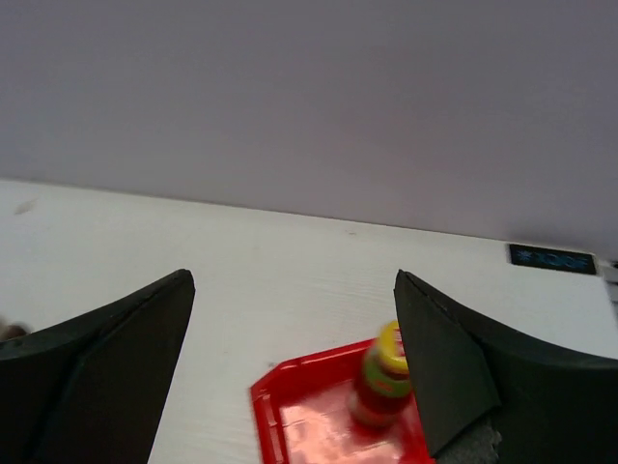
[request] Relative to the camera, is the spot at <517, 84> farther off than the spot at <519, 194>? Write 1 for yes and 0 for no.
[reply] 0
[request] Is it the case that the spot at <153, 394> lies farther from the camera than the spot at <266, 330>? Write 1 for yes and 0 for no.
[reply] 0
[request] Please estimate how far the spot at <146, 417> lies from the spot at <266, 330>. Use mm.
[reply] 347 mm.
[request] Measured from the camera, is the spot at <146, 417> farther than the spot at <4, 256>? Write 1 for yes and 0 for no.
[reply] 0
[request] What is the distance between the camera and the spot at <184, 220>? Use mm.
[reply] 557 mm.
